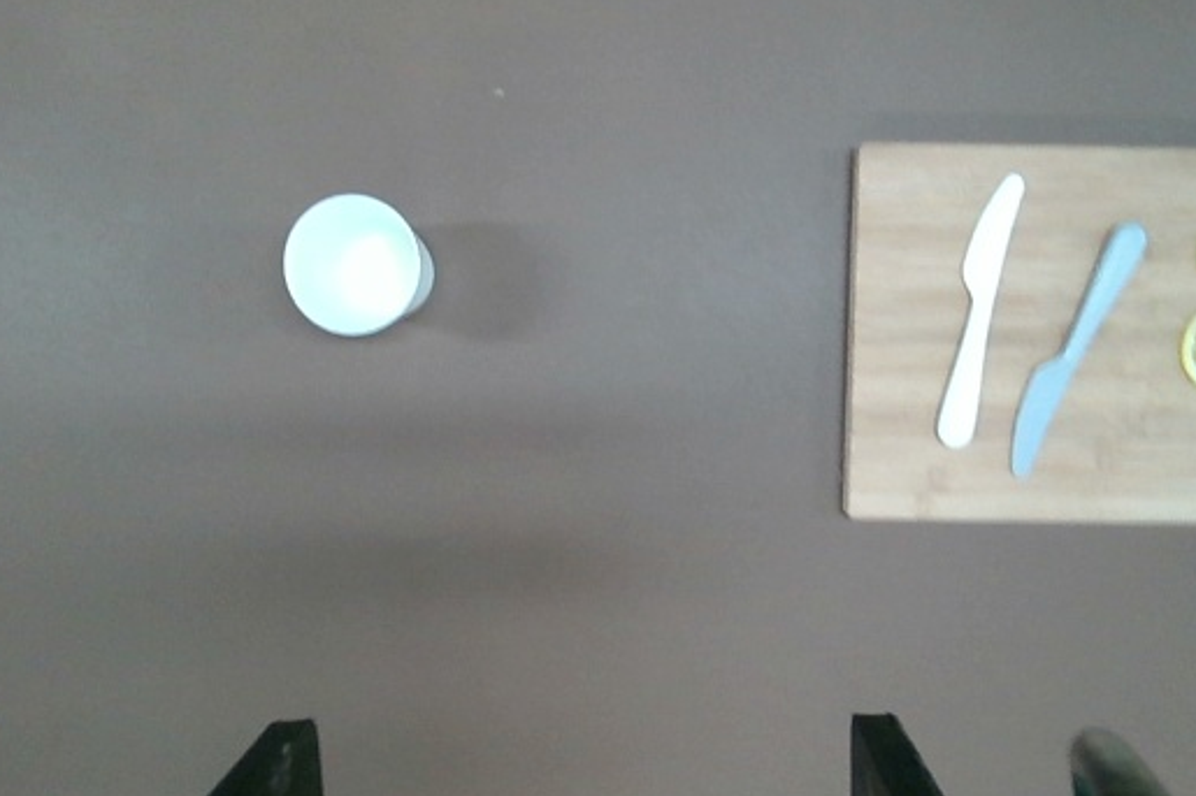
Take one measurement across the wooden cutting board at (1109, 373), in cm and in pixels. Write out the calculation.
Physical size ≈ 23.7 cm
Edges: (1107, 518), (1114, 149)
Size in the image = √((1114 - 1107)² + (518 - 149)²) = 369 px
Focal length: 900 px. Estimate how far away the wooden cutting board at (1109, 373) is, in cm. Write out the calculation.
Depth = focal length × physical size / size in the image = 900 × 23.7 / 369 = 57.8 cm
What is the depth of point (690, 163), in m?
0.576
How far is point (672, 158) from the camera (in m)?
0.575
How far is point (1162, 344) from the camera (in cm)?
57.4
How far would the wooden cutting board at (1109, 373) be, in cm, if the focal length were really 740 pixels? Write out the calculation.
Depth = focal length × physical size / size in the image = 740 × 23.7 / 369 = 47.5 cm
